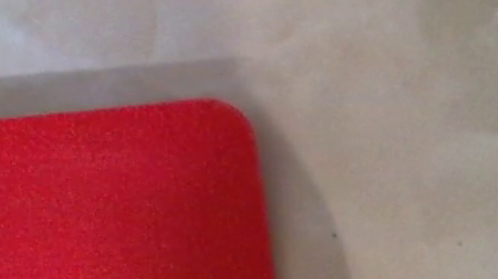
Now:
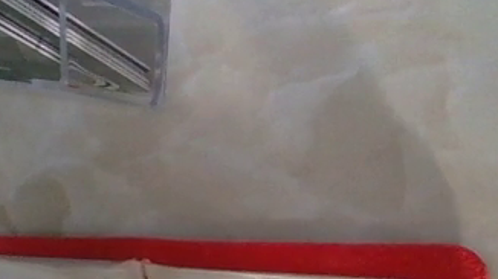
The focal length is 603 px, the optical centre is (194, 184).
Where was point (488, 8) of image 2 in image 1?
out of view
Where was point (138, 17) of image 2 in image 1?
out of view
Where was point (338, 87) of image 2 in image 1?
out of view
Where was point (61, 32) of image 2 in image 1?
out of view
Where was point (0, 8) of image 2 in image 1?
out of view
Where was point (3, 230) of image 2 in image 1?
out of view
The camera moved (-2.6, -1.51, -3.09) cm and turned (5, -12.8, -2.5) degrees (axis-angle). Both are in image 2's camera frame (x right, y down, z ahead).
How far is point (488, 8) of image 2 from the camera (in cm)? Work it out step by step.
In image 1: out of view, so can't triangulate
Estimated depth ≈ 10.2 cm
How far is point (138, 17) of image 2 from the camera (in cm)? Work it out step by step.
In image 1: out of view, so can't triangulate
Estimated depth ≈ 13.6 cm
